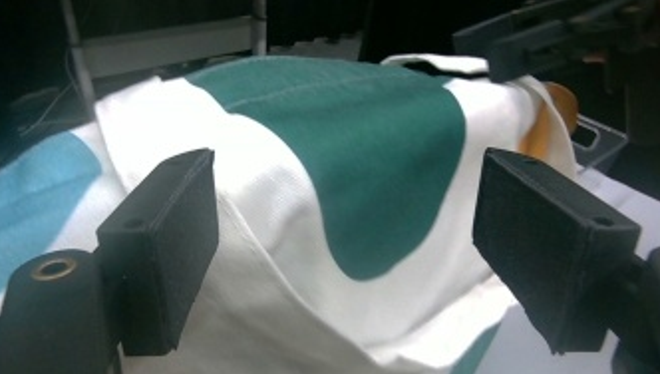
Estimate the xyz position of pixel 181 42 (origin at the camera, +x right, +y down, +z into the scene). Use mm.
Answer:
(-619, -602, 1791)

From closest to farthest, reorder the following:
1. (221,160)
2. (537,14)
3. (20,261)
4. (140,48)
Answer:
(20,261) < (221,160) < (537,14) < (140,48)

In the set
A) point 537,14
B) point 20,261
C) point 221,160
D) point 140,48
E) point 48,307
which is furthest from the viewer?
point 140,48

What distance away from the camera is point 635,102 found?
285 millimetres

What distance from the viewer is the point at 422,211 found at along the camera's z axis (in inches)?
8.14

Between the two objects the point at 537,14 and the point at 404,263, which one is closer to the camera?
the point at 404,263

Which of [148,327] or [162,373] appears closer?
[148,327]

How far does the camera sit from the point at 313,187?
0.151m

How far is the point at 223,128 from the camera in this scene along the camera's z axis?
14.6 centimetres

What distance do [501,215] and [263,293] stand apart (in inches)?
2.60

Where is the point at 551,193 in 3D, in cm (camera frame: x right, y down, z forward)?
(4.3, 0.1, 8.5)

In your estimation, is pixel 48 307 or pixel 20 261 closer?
pixel 48 307

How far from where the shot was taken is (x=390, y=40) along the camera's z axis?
1.649m

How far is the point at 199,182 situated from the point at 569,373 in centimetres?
41.1

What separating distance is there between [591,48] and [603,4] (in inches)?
1.09

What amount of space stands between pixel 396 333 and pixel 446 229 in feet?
0.198

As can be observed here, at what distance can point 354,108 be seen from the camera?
0.183m

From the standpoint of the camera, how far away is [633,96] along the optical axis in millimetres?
283

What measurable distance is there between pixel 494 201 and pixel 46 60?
1994 millimetres

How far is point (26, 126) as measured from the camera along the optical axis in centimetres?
167.9

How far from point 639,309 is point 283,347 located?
0.103 metres

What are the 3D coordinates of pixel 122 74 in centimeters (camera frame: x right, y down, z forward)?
(-84.6, -45.7, 173.7)

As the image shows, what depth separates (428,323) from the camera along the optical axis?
20.9 centimetres
